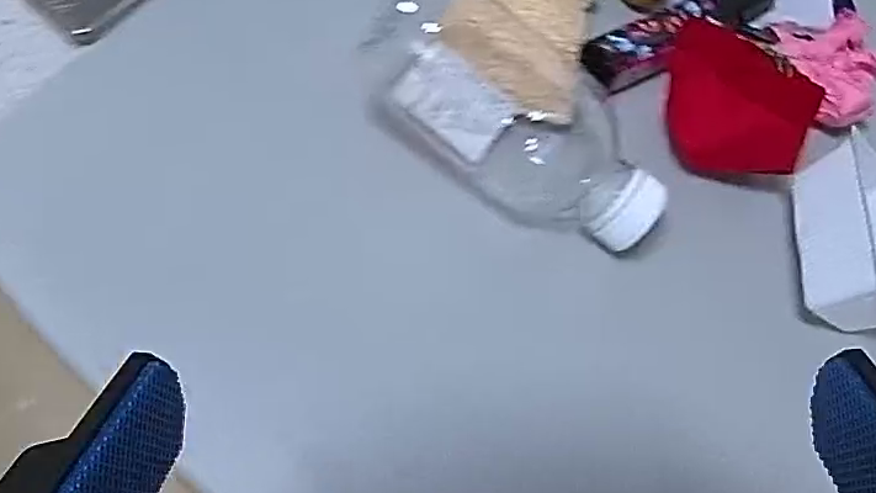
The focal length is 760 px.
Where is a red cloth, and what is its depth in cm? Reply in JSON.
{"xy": [741, 110], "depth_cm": 30.4}
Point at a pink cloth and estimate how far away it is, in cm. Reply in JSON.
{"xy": [837, 54], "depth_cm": 36.6}
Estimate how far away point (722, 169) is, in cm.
31.9
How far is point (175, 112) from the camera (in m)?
0.298
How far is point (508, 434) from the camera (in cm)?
24.8
